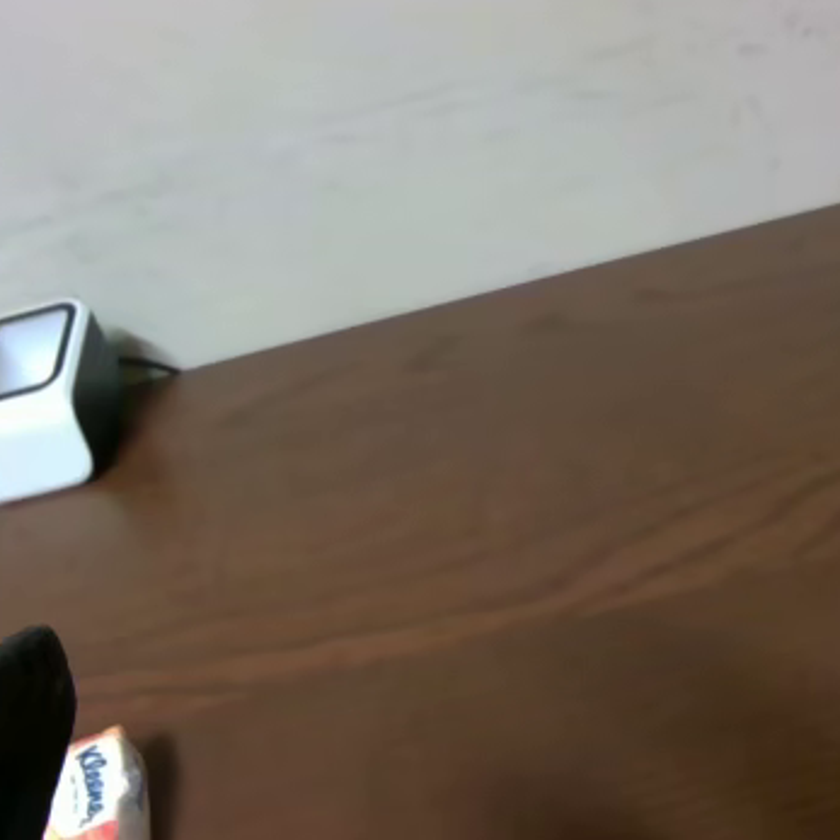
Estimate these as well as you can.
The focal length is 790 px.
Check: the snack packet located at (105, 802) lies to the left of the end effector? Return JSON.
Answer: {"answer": true}
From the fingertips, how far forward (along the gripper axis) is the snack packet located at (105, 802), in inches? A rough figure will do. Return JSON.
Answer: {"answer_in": 4}
